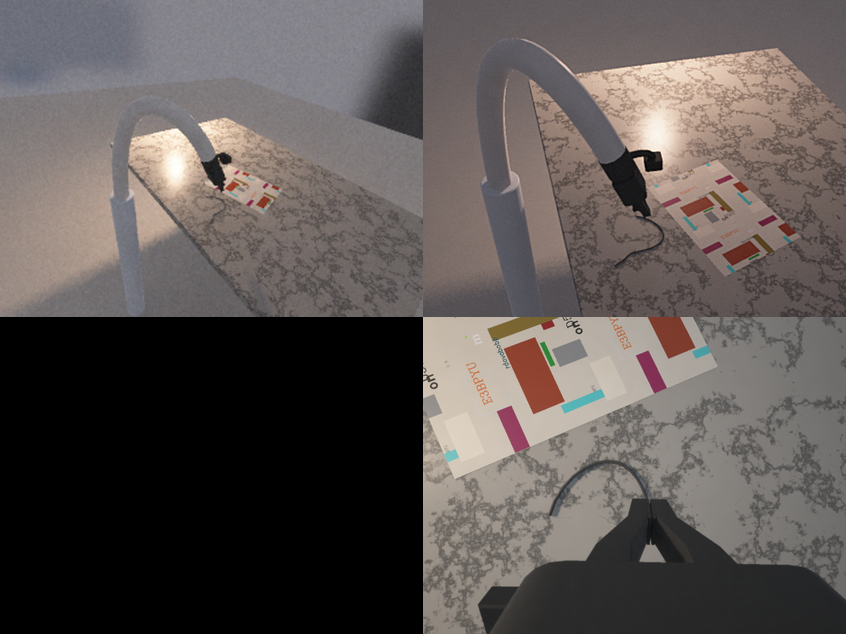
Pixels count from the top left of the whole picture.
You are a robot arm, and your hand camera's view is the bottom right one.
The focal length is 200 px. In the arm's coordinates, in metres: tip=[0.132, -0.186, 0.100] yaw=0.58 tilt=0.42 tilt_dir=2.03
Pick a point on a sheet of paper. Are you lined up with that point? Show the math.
Sheet of paper: pixel (544, 376)
Where the gripper would land: (635, 501)
Gap right in the picture ~ -0.098 m
Gap up in the picture ~ 0.128 m
Picture right, in the arm's axes = (cos(yaw), sin(yaw)) = (cos(0.58), sin(0.58)) = (0.836, 0.548)
Picture up, in the arm's axes = (-sin(yaw), cos(yaw)) = (-0.548, 0.836)
Move = gap right * picture right + gap up * picture up = -0.098 * (0.836, 0.548) + 0.128 * (-0.548, 0.836) = (-0.152, 0.053) m
Goal = tip + move = (0.132, -0.186) + (-0.152, 0.053) = (-0.020, -0.133) m
Distance to move = sqrt((-0.152)**2 + 0.053**2) = 0.161 m
Lined up (within 0.02 m)? 0.161 >= 0.02, so no
